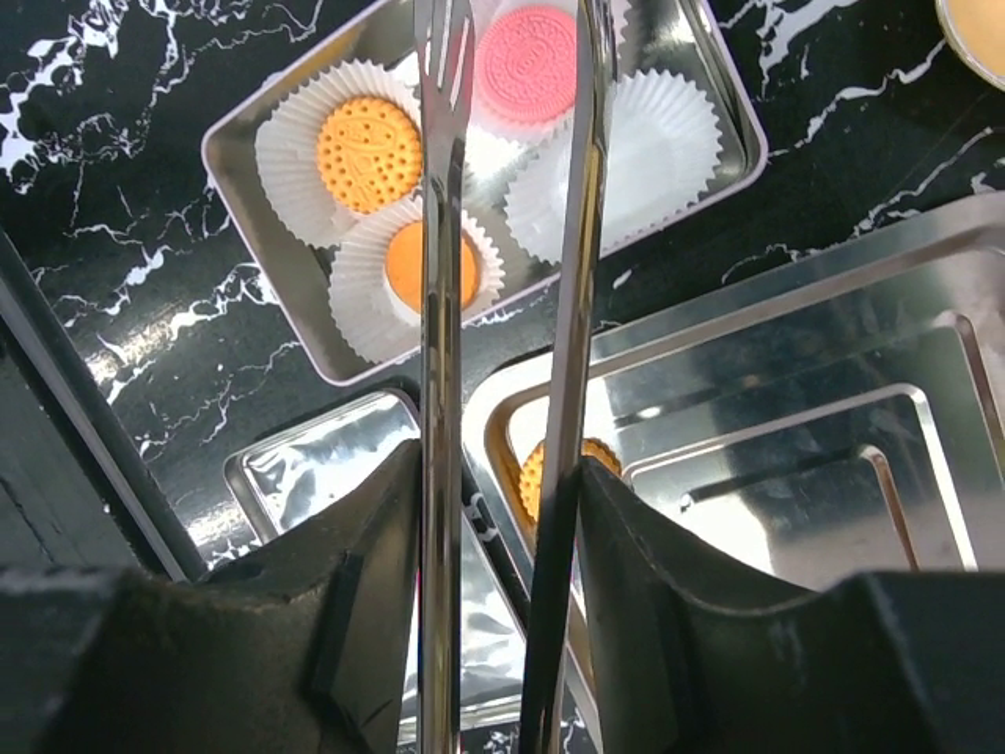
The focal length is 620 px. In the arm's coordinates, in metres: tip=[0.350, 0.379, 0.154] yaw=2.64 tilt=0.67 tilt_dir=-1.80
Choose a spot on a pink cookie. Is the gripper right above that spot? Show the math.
Pink cookie: pixel (525, 58)
Spot straight below the gripper: (568, 358)
Error right in the picture: about -0.016 m
Error up in the picture: about 0.120 m
Picture right, in the arm's axes = (cos(yaw), sin(yaw)) = (cos(2.64), sin(2.64)) = (-0.877, 0.481)
Picture up, in the arm's axes = (-sin(yaw), cos(yaw)) = (-0.481, -0.877)
Move = error right * picture right + error up * picture up = -0.016 * (-0.877, 0.481) + 0.120 * (-0.481, -0.877) = (-0.044, -0.113) m
New position = tip + move = (0.350, 0.379) + (-0.044, -0.113) = (0.306, 0.266) m
Length of the move = sqrt((-0.044)^2 + (-0.113)^2) = 0.121 m
Lined up (within 0.02 m)? 0.121 >= 0.02, so no
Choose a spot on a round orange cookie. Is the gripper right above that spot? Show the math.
Round orange cookie: pixel (368, 140)
Spot straight below the gripper: (568, 358)
Error right in the picture: about -0.085 m
Error up in the picture: about 0.095 m
Picture right, in the arm's axes = (cos(yaw), sin(yaw)) = (cos(2.64), sin(2.64)) = (-0.877, 0.481)
Picture up, in the arm's axes = (-sin(yaw), cos(yaw)) = (-0.481, -0.877)
Move = error right * picture right + error up * picture up = -0.085 * (-0.877, 0.481) + 0.095 * (-0.481, -0.877) = (0.029, -0.124) m
New position = tip + move = (0.350, 0.379) + (0.029, -0.124) = (0.379, 0.255) m
Length of the move = sqrt(0.029^2 + (-0.124)^2) = 0.127 m
Lined up (within 0.02 m)? 0.127 >= 0.02, so no
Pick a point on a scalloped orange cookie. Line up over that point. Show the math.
Scalloped orange cookie: pixel (402, 266)
Spot straight below the gripper: (568, 358)
Error right in the picture: about -0.074 m
Error up in the picture: about 0.041 m
Picture right, in the arm's axes = (cos(yaw), sin(yaw)) = (cos(2.64), sin(2.64)) = (-0.877, 0.481)
Picture up, in the arm's axes = (-sin(yaw), cos(yaw)) = (-0.481, -0.877)
Move = error right * picture right + error up * picture up = -0.074 * (-0.877, 0.481) + 0.041 * (-0.481, -0.877) = (0.045, -0.072) m
New position = tip + move = (0.350, 0.379) + (0.045, -0.072) = (0.395, 0.307) m
Length of the move = sqrt(0.045^2 + (-0.072)^2) = 0.085 m
Lined up to begin with (within 0.02 m)? 0.085 >= 0.02, so no
